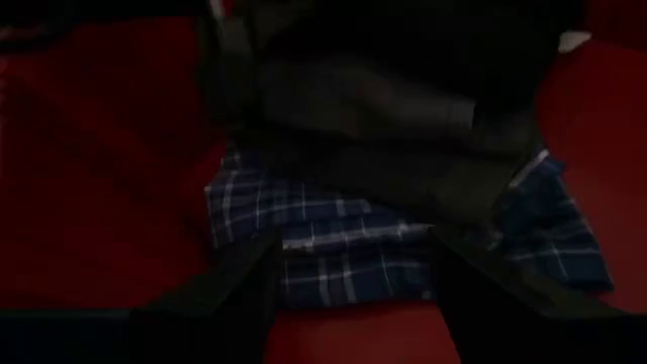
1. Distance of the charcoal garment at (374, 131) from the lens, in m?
0.225 metres
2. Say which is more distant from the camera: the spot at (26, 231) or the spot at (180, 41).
the spot at (180, 41)
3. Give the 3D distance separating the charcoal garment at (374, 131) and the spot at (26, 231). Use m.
0.197 metres
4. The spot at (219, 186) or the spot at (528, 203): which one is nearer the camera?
the spot at (528, 203)
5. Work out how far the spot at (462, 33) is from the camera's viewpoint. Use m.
0.209 metres
